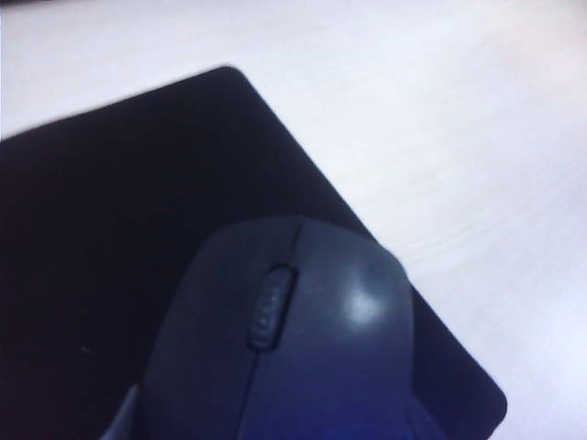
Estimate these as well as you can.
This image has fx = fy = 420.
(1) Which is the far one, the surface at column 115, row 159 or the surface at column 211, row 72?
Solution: surface at column 211, row 72
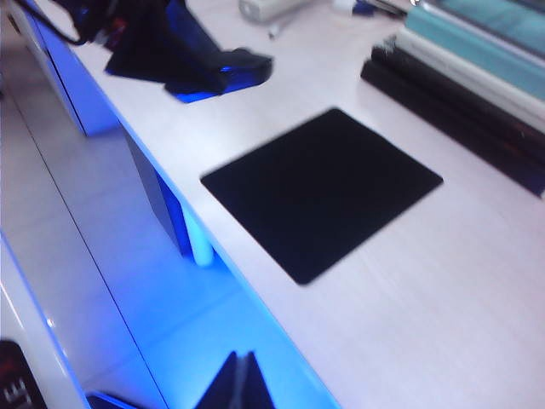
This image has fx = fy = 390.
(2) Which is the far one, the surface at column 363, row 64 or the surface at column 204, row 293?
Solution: surface at column 204, row 293
